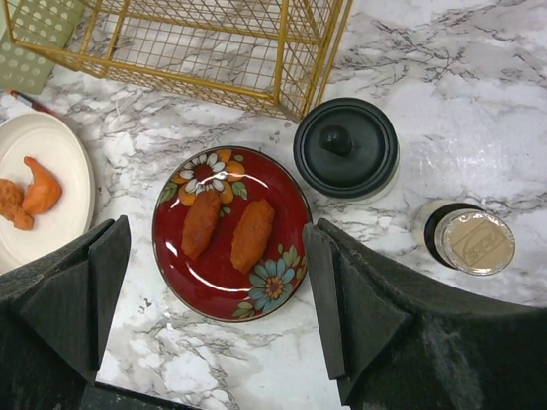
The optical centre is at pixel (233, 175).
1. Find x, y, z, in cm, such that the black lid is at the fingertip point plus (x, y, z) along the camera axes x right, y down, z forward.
(6.4, -3.8, 5.3)
